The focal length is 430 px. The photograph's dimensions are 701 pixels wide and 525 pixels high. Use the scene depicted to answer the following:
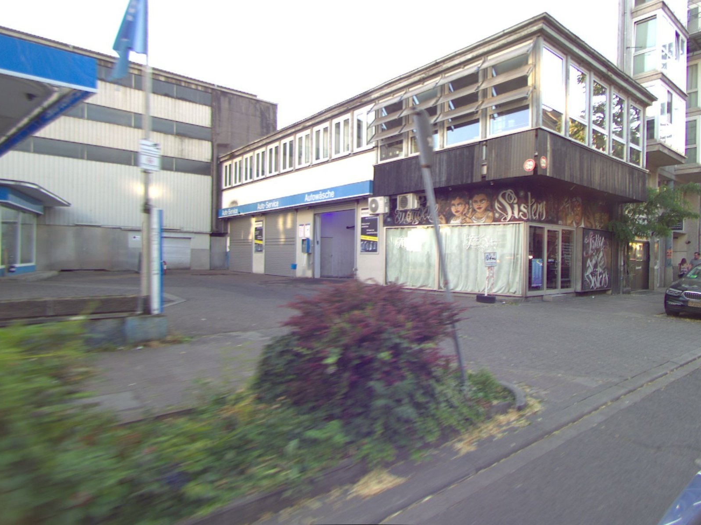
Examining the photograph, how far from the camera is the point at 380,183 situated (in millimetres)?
15779

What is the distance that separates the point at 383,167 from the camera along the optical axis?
15.7 metres

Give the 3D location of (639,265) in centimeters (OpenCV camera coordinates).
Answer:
(1297, 15, 1911)

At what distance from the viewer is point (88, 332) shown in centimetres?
588

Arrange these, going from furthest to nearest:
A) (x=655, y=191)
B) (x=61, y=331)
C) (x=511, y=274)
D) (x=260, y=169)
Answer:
(x=260, y=169) → (x=655, y=191) → (x=511, y=274) → (x=61, y=331)

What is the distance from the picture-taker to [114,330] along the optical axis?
6049mm

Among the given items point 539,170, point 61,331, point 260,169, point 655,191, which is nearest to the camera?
point 61,331

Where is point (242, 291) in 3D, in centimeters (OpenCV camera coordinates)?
(-332, 85, 1352)

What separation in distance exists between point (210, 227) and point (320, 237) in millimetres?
9544

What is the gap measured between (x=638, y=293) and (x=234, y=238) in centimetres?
2147

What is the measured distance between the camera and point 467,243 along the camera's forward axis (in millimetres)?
14241

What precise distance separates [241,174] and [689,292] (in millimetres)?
21461

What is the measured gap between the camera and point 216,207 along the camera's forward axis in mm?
27424

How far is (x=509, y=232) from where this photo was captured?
13436 mm

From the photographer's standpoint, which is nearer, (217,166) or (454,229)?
(454,229)

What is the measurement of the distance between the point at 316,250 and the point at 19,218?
1193cm

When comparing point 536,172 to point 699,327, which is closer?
point 699,327

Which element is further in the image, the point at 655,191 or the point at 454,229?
the point at 655,191

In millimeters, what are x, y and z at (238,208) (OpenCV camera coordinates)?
(-6395, -3009, 25087)

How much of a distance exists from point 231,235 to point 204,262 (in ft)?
7.49

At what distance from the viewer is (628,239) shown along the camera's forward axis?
16.7 m

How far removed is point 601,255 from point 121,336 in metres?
15.8

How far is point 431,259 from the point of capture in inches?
597
